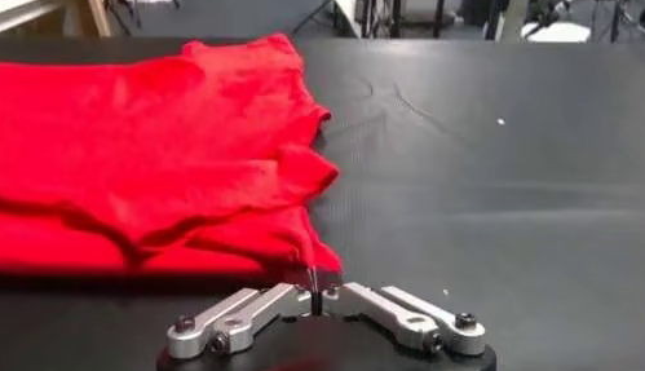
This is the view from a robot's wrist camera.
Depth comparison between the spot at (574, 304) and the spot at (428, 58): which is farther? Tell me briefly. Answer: The spot at (428, 58), I'd say.
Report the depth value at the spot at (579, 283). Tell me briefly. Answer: Roughly 0.249 meters.
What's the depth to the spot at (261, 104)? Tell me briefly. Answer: Somewhere near 0.390 meters.
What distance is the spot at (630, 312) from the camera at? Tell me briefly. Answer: Close to 0.235 meters.
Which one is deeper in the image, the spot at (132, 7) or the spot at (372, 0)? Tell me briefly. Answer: The more distant is the spot at (132, 7).
